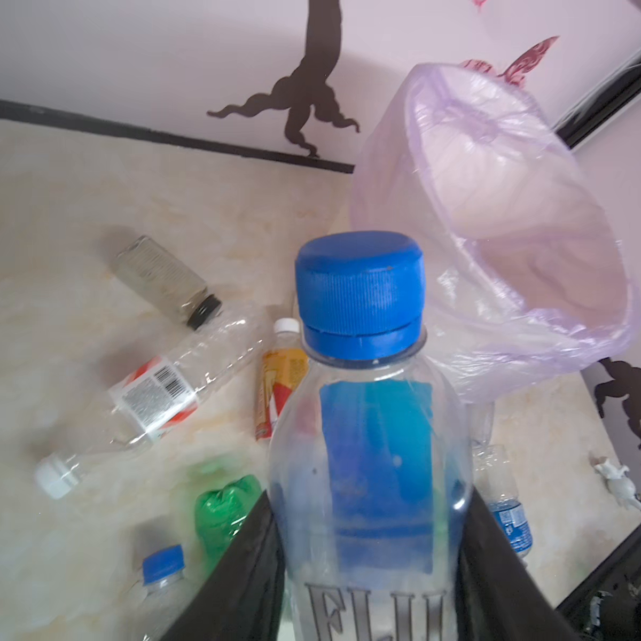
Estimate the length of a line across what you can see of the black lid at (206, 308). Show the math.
Physical span ≈ 4.1 cm
Edge pixels: (189, 326), (217, 298)
Span in the image = √((217 − 189)² + (326 − 298)²) = 40 px
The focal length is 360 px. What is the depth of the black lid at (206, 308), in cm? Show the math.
Depth = focal length × physical span / span in the image = 360 × 4.1 / 40 = 36.9 cm
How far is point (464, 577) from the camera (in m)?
0.07
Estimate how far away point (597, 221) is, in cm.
37.6
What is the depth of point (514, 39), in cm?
59.0
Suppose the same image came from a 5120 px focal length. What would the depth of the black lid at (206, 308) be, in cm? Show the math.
Depth = focal length × physical span / span in the image = 5120 × 4.1 / 40 = 524.8 cm
